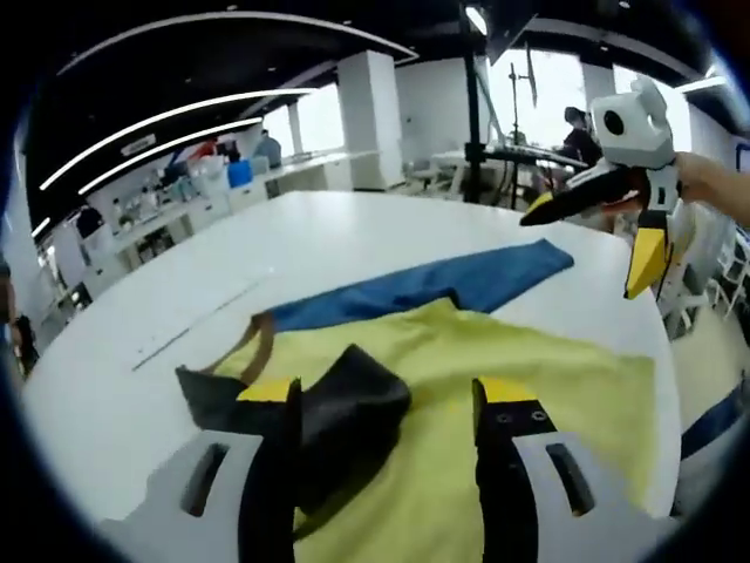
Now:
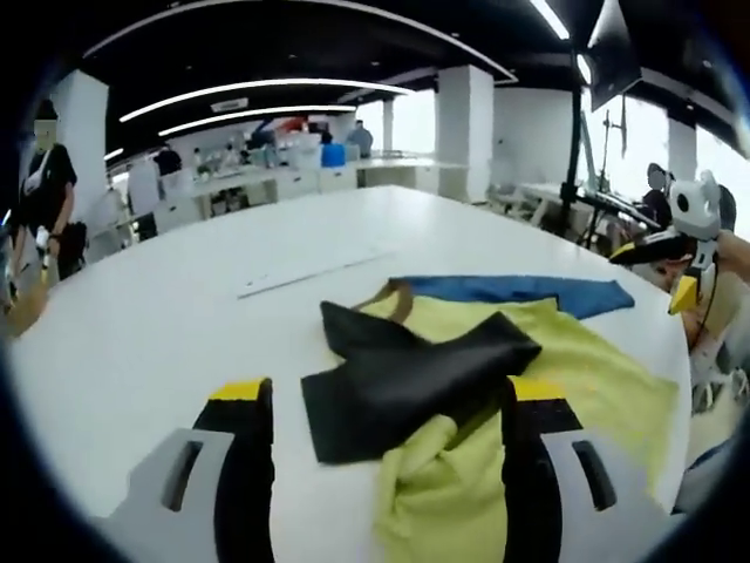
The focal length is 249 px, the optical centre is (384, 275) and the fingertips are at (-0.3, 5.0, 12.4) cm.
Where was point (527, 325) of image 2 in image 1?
[419, 339]
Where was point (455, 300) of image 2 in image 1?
[322, 327]
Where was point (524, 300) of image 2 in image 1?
[408, 308]
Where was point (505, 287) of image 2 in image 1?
[386, 293]
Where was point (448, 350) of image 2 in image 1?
[303, 404]
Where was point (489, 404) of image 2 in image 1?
[349, 474]
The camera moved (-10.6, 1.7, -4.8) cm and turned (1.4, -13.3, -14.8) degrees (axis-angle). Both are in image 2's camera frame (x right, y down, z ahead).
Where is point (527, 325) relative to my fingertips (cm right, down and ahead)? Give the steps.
Match in image 1: (419, 339)
Lens distortion: too large to triangulate
Depth by eye ≈ 25.5 cm
Right of the camera ≈ 16.9 cm
Down from the camera ≈ 5.9 cm
Offset = (right, down, depth) − fingertips = (16.9, 5.9, 25.5) − (-0.3, 5.0, 12.4) = (17.2, 0.9, 13.1) cm
Between the fingers? no
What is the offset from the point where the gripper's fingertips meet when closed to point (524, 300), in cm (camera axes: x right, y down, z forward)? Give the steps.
Match in image 1: (408, 308)
Lens distortion: too large to triangulate
Depth by eye ≈ 28.0 cm
Right of the camera ≈ 17.7 cm
Down from the camera ≈ 3.2 cm
Offset = (right, down, depth) − fingertips = (17.7, 3.2, 28.0) − (-0.3, 5.0, 12.4) = (18.0, -1.8, 15.6) cm
Between the fingers? no
